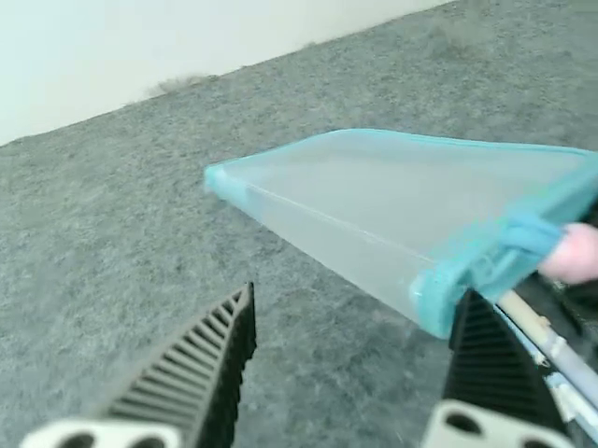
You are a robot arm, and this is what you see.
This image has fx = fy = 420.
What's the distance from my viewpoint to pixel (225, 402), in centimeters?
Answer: 9.2
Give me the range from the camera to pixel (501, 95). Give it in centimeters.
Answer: 31.4
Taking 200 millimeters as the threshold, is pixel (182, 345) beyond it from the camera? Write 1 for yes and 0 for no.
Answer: 0
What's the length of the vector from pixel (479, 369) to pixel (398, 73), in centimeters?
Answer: 30.3
